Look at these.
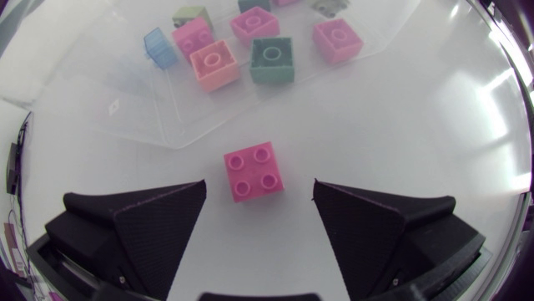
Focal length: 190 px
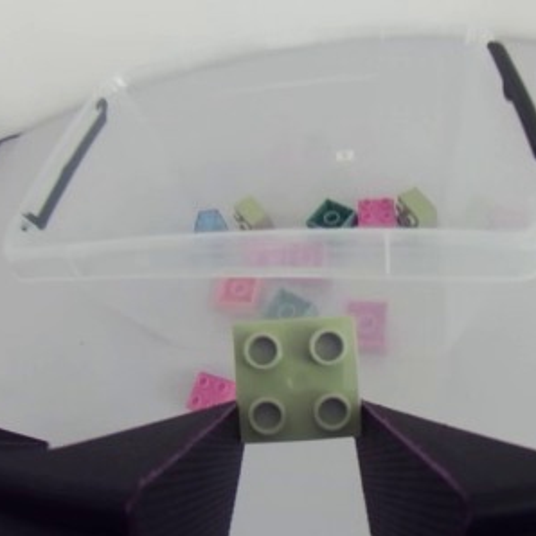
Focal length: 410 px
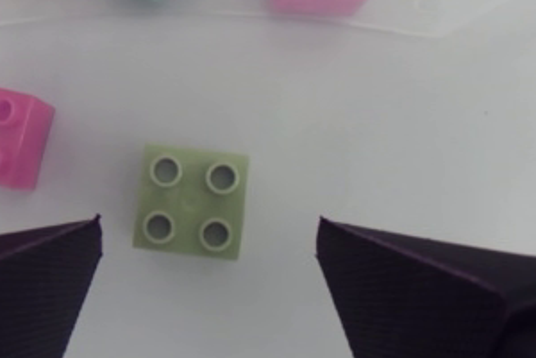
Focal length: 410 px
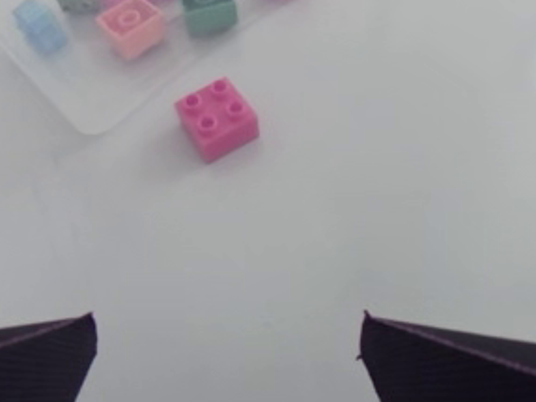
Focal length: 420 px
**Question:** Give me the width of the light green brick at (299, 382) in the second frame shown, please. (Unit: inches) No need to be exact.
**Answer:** roughly 1 in

